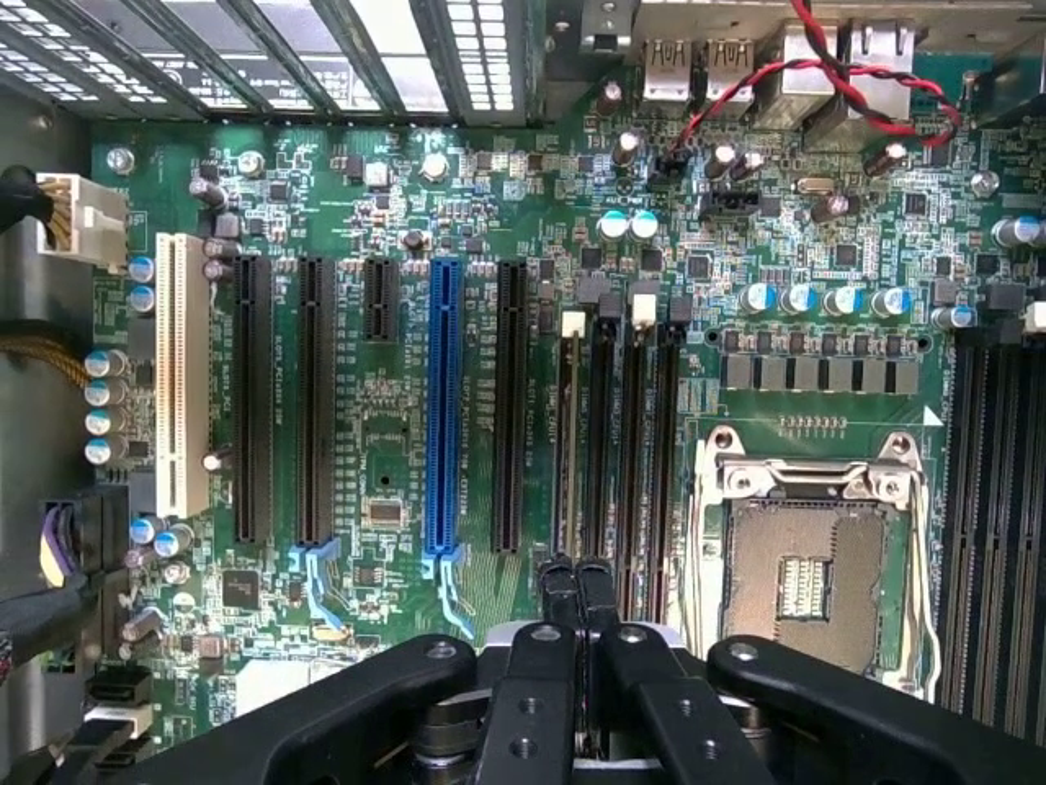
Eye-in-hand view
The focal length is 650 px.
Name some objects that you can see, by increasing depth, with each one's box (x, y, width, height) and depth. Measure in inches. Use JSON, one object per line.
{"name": "white power connector", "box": [36, 173, 91, 100], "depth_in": 7.5}
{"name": "green computer motherboard", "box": [93, 87, 953, 659], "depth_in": 8.0}
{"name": "white power connector", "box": [83, 703, 71, 36], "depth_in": 8.2}

